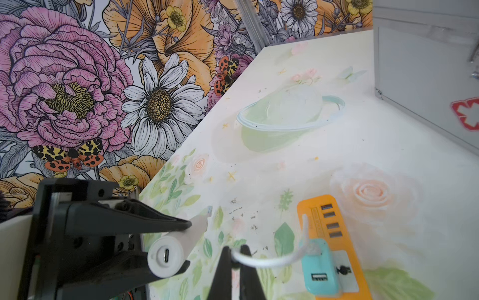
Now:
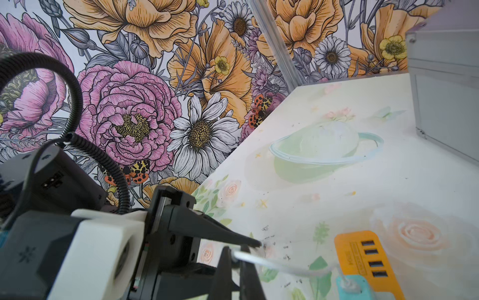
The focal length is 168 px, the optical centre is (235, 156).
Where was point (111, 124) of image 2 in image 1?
[39, 98]
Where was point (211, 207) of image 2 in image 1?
[179, 184]
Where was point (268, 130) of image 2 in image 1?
[235, 97]
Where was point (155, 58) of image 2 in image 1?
[83, 6]
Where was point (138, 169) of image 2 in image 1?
[89, 150]
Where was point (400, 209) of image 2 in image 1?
[356, 170]
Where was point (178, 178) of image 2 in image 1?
[141, 157]
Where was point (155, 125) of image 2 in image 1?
[101, 97]
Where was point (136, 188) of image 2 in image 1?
[90, 172]
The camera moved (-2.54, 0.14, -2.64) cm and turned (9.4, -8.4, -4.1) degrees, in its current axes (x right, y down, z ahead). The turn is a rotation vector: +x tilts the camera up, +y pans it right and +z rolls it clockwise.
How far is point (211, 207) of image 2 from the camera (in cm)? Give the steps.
Same point in image 1: (179, 184)
Lens distortion: small
Without the rotation = (179, 184) rotated by (-9.4, 8.4, 4.1) degrees = (201, 208)
Shift in x = 201 - 211 = -10 px
Pixels from centre = 201 - 235 = -34 px
Depth = (focal length * move right - pixels from centre * move ahead) / shift = (168 * (-2.54) - (-34) * (-2.64)) / (-10) = (-426.72 - 89.76) / (-10) = -516.48 / (-10) = 51.6 cm
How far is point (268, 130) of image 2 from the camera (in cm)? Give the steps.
Same point in image 1: (235, 97)
Lens distortion: small
Without the rotation = (235, 97) rotated by (-9.4, 8.4, 4.1) degrees = (262, 127)
Shift in x = 262 - 268 = -6 px, too small to triangulate
Depth: about 61.7 cm
